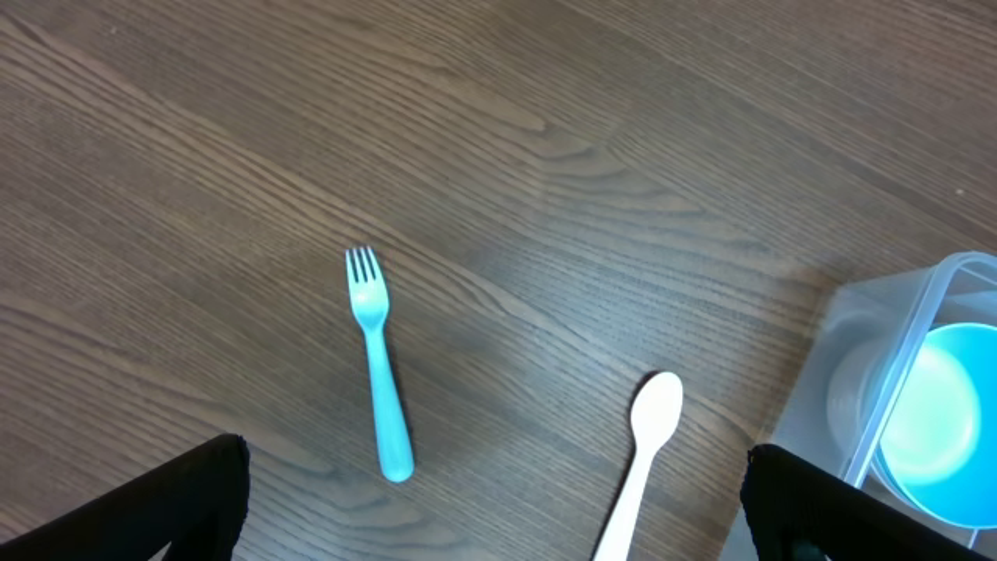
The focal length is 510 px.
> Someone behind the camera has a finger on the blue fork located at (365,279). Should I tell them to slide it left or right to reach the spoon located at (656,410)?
right
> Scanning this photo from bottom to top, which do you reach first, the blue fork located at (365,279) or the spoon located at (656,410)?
the spoon
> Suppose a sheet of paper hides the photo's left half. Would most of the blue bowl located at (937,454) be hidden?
no
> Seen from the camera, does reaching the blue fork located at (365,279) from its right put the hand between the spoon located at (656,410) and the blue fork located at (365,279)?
yes
